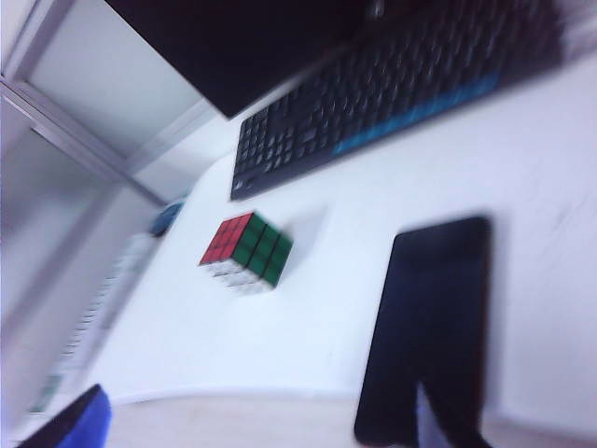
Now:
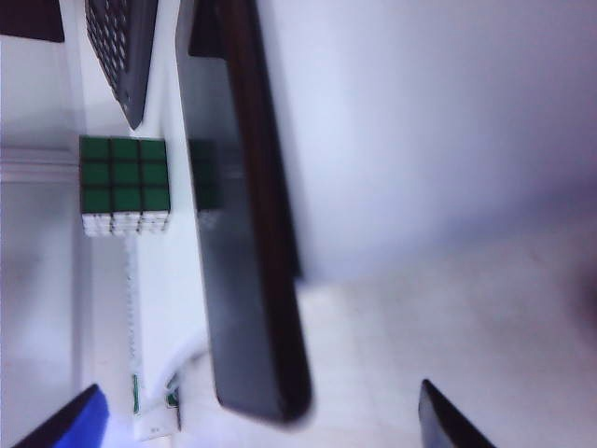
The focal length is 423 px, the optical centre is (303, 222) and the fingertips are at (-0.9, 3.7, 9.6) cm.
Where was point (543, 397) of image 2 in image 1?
out of view
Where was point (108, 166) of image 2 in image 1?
[258, 239]
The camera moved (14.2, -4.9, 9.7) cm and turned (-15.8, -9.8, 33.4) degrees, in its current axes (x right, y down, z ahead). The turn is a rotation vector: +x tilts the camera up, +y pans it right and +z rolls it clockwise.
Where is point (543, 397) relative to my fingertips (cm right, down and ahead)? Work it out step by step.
Match in image 1: out of view, so can't triangulate
Estimated depth: about 10.9 cm
Right of the camera = (x - centre x) * depth / focal length = (543 - 303) * 10.9 / 423 = 6.2 cm
Down from the camera = (y - centre y) * depth / focal length = (397 - 222) * 10.9 / 423 = 4.5 cm
Offset = (right, down, depth) - fingertips = (6.2, 4.5, 10.9) - (-0.9, 3.7, 9.6) = (7.1, 0.8, 1.3) cm
Between the fingers? no
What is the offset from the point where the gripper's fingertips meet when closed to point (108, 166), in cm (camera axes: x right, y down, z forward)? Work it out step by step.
Match in image 1: (258, 239)
Lens distortion: small
Without the rotation = (258, 239) rotated by (15.8, 9.8, -33.4) degrees = (310, 129)
Disparity in x = 310 - 108 = 202 px
Pixels from centre = 310 - 303 = 7 px
Depth = (focal length * move right - pixels from centre * move ahead) / disparity = (423 * 14.2 - 7 * 9.7) / 202 = (6006.6 - 67.9) / 202 = 5938.7 / 202 = 29.4 cm
Right of the camera = (x - centre x) * depth / focal length = (108 - 303) * 29.4 / 423 = -13.6 cm
Down from the camera = (y - centre y) * depth / focal length = (166 - 222) * 29.4 / 423 = -3.9 cm
Offset = (right, down, depth) - fingertips = (-13.6, -3.9, 29.4) - (-0.9, 3.7, 9.6) = (-12.7, -7.6, 19.8) cm
Between the fingers? no
